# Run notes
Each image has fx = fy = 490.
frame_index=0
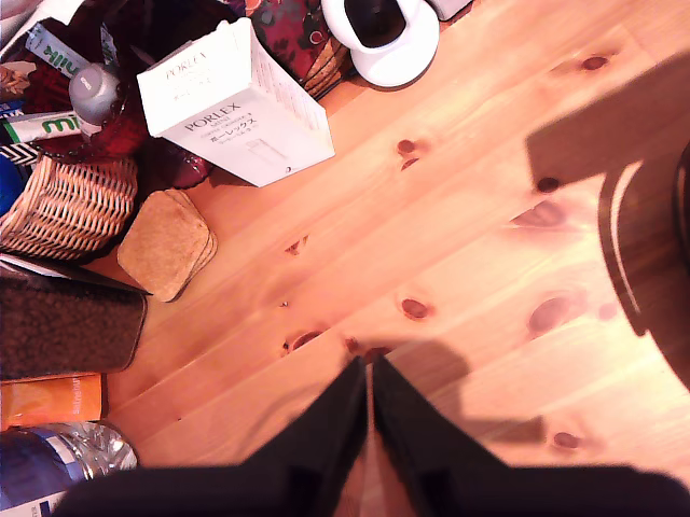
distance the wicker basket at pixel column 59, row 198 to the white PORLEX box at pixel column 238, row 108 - 22.1 cm.
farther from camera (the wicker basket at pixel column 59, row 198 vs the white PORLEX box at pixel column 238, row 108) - The wicker basket.
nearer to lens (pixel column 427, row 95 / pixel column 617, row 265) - Pixel column 617, row 265.
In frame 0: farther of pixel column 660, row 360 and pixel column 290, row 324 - Pixel column 290, row 324.
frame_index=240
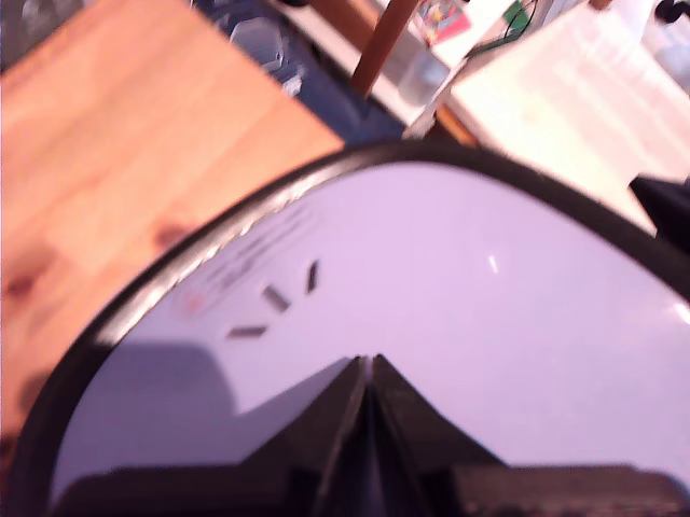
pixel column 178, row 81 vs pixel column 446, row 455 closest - Pixel column 446, row 455.
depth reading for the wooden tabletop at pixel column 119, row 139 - 38.3 cm.
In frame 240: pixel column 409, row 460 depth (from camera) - 8.0 cm.
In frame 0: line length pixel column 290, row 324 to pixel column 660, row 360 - 30.5 cm.
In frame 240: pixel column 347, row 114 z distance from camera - 54.2 cm.
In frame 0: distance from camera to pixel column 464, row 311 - 41.1 cm.
